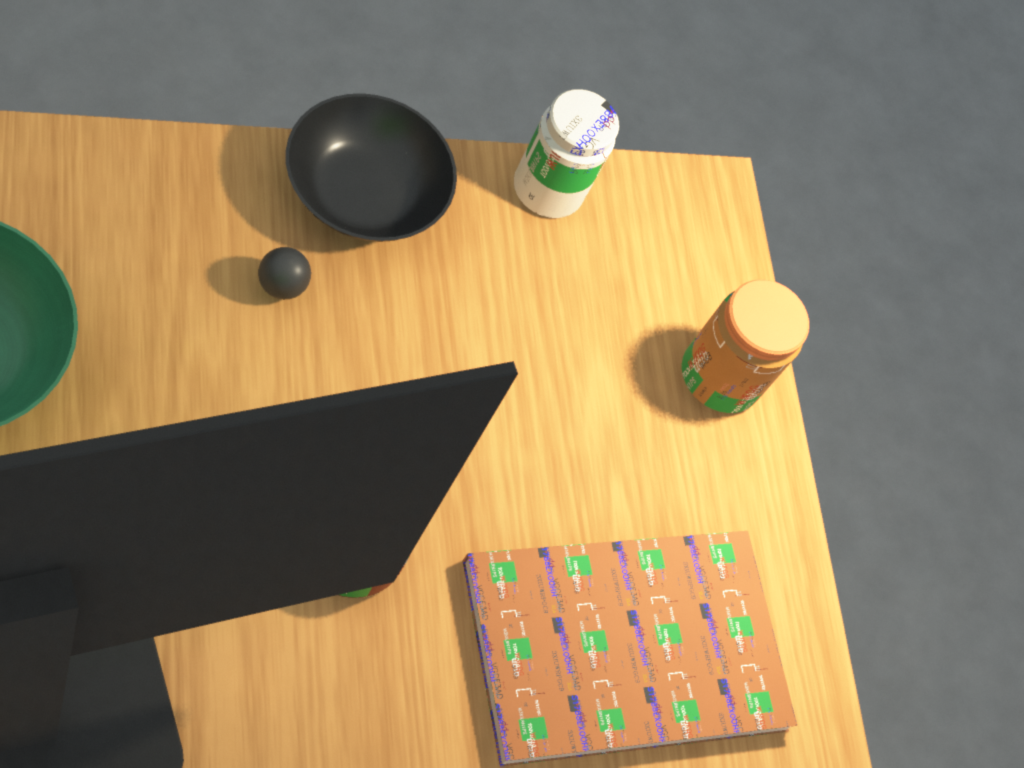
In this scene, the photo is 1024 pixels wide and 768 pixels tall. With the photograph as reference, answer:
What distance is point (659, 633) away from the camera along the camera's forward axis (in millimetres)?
1386

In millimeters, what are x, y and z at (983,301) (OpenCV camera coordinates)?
(696, -122, 2622)

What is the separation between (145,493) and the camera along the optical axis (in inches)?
37.55

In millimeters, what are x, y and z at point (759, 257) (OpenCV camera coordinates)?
(223, -114, 1601)

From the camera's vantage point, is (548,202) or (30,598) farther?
(548,202)

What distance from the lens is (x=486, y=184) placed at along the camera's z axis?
155.6 cm

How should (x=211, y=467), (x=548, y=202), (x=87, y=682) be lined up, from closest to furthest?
(x=211, y=467) → (x=87, y=682) → (x=548, y=202)

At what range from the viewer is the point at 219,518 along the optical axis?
102.4 cm

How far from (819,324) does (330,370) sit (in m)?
1.24

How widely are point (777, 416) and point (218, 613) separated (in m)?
0.56

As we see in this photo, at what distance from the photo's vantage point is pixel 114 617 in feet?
3.69

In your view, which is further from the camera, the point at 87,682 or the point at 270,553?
the point at 87,682

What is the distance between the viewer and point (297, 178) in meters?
1.48

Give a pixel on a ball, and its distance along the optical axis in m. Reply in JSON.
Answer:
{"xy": [284, 273], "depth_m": 1.415}

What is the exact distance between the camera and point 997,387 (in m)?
2.56

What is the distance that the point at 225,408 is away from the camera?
1.39 meters

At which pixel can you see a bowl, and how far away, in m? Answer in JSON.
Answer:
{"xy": [371, 167], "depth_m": 1.527}

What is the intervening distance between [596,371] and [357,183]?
259 mm

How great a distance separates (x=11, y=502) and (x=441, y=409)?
0.767 ft
